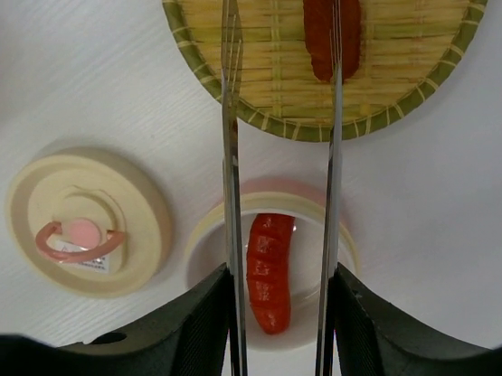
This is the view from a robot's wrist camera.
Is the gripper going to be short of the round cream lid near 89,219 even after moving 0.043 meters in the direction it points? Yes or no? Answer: yes
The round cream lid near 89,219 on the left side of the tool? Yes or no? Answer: yes
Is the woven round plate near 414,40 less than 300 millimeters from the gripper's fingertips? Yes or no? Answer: yes
